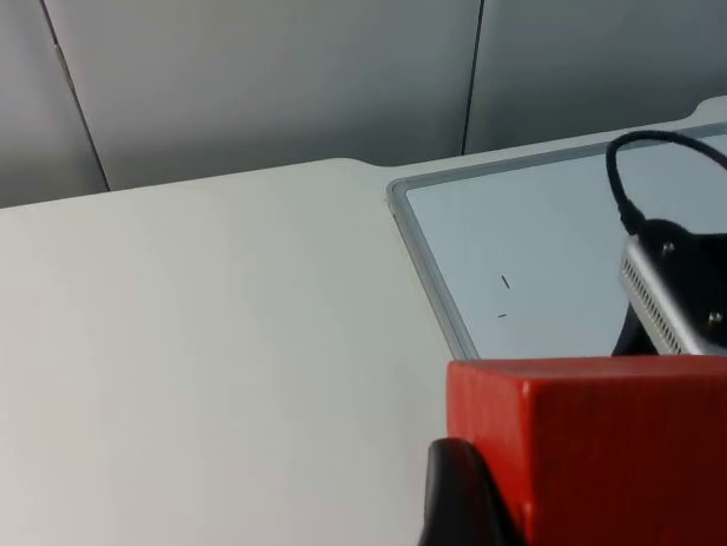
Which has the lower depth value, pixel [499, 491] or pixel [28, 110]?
pixel [499, 491]
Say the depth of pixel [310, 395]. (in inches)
22
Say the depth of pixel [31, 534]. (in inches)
19
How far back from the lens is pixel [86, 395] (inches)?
22
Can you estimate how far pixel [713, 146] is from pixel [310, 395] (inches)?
20
